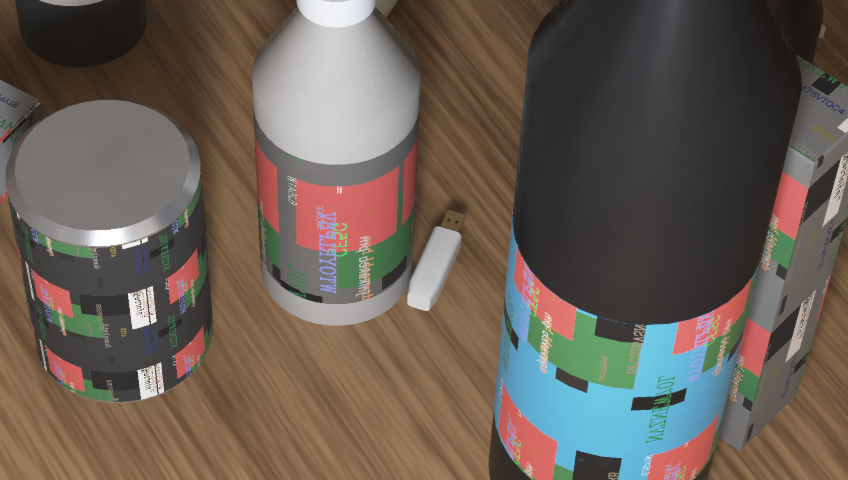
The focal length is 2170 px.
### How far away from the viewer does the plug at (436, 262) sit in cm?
around 92.3 cm

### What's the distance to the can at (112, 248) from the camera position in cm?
around 80.5 cm

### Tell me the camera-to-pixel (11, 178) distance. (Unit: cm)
around 81.9 cm

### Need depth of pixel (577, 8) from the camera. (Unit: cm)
around 67.3 cm

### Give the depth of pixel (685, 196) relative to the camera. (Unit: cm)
around 67.5 cm

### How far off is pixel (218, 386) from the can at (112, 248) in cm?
around 11.0 cm

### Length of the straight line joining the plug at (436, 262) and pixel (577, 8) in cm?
around 26.6 cm

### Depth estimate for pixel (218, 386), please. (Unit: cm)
around 89.4 cm

